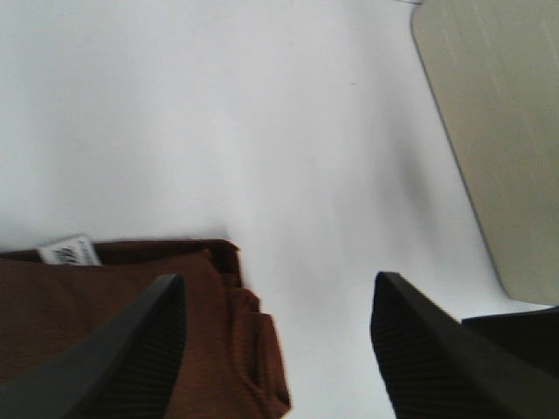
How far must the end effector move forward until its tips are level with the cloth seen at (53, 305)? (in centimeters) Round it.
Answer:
7cm
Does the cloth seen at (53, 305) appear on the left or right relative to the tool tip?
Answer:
Left
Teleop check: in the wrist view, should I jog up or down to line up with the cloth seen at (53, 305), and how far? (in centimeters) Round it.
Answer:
Down: 5cm
